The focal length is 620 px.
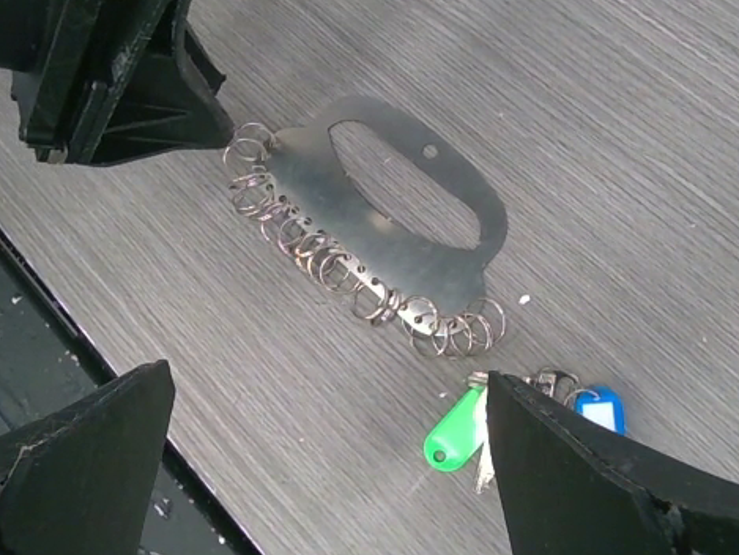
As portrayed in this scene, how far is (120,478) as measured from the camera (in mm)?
113

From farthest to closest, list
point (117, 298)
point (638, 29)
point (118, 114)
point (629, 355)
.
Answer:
point (117, 298), point (638, 29), point (629, 355), point (118, 114)

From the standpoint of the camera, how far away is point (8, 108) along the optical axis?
38.9 centimetres

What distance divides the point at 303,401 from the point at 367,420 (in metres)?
0.036

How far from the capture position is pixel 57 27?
0.195 m

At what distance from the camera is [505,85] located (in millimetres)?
324

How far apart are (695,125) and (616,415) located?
0.142 meters

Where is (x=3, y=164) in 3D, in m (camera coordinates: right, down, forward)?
(-0.233, -0.072, 0.383)

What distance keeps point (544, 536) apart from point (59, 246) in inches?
13.55

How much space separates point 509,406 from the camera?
0.132 m

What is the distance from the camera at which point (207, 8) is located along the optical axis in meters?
0.368

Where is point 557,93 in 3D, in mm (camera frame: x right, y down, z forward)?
(93, -91, 317)

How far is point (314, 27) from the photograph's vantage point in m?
0.351

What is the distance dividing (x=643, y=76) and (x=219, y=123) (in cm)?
20.6

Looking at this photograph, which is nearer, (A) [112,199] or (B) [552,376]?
(B) [552,376]

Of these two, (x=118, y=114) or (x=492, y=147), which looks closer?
(x=118, y=114)

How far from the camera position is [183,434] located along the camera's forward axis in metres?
0.331

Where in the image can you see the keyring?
(366, 235)
